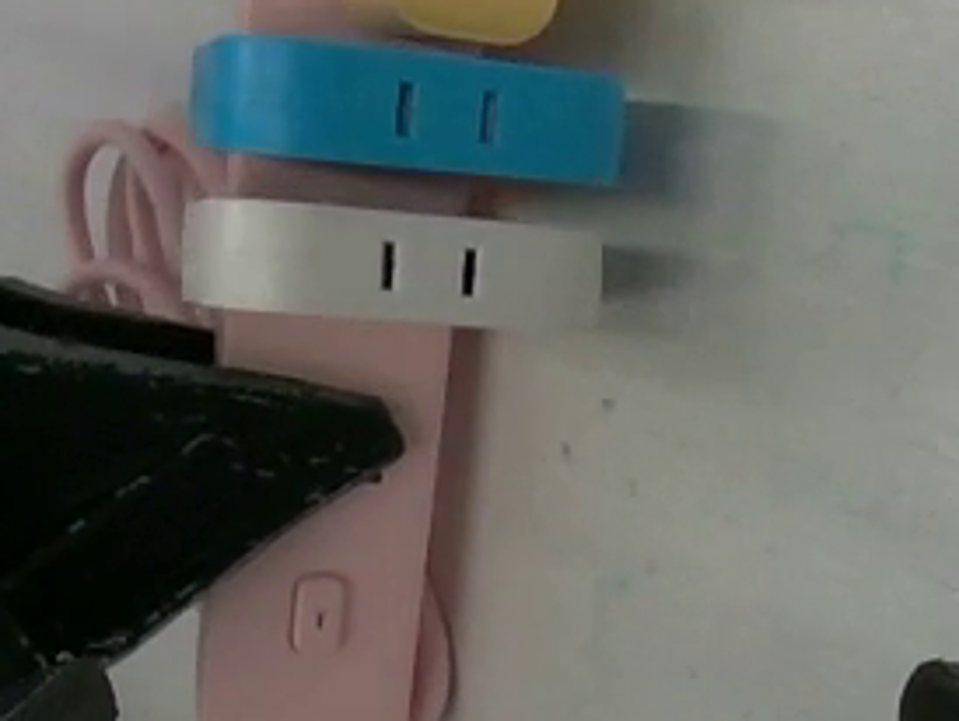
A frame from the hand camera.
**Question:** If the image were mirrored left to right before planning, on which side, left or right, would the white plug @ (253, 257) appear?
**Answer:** right

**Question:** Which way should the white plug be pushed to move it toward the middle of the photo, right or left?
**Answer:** right

